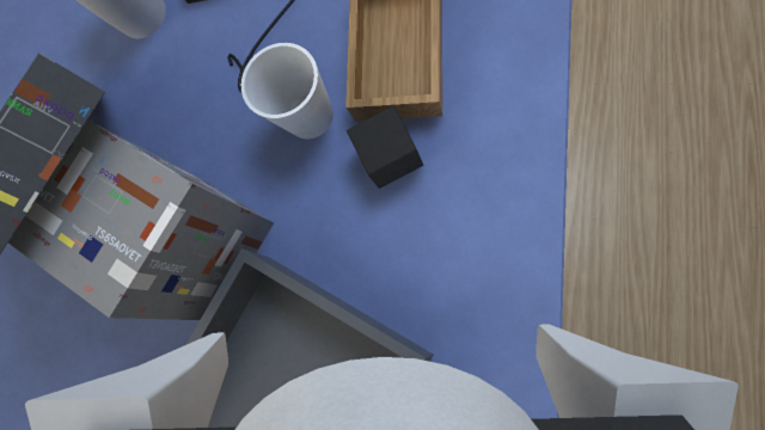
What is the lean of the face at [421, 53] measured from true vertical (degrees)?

~90 degrees.

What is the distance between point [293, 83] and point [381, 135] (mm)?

~111 mm.

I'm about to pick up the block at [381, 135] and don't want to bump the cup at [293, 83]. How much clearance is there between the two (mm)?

~31 mm.

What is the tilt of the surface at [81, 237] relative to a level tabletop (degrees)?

~0 degrees.

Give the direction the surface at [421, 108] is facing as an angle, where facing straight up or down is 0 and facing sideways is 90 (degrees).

~88 degrees.

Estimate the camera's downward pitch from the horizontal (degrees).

~73 degrees.

